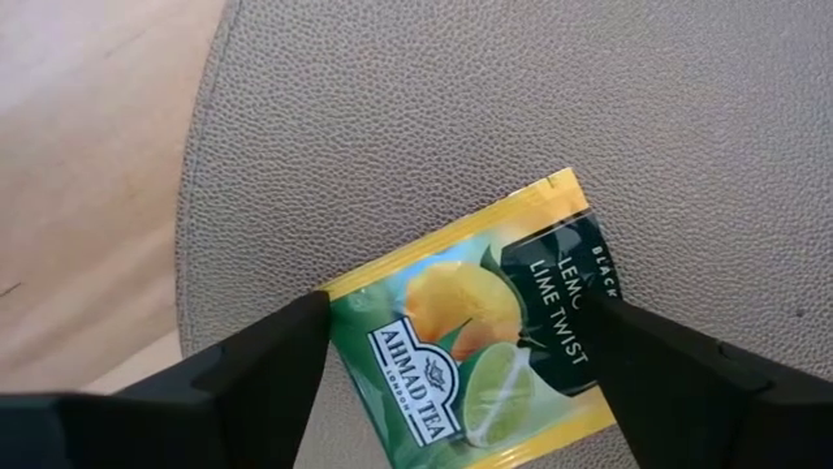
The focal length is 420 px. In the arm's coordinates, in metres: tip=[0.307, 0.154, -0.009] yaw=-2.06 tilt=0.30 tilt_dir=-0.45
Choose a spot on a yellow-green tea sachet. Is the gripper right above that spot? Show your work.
Yellow-green tea sachet: pixel (456, 340)
Spot straight below the gripper: (458, 311)
Gap right in the picture ~ -0.001 m
Gap up in the picture ~ -0.006 m
Picture right, in the arm's axes = (cos(yaw), sin(yaw)) = (cos(-2.06), sin(-2.06)) = (-0.470, -0.883)
Picture up, in the arm's axes = (-sin(yaw), cos(yaw)) = (0.883, -0.470)
Move = gap right * picture right + gap up * picture up = -0.001 * (-0.470, -0.883) + (-0.006) * (0.883, -0.470) = (-0.005, 0.004) m
Target = tip + move = (0.307, 0.154) + (-0.005, 0.004) = (0.302, 0.158) m
Length of the move = sqrt((-0.005)**2 + 0.004**2) = 0.006 m
Lined up (within 0.02 m)? 0.006 < 0.02, so yes
